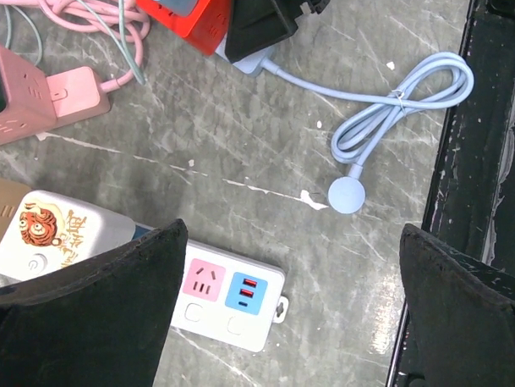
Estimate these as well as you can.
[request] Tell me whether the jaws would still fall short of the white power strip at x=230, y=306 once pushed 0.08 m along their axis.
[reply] no
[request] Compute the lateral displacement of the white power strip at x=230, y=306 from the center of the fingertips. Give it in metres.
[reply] left by 0.067 m
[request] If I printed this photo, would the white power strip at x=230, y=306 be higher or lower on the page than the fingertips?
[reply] lower
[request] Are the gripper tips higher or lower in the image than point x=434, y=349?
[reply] higher
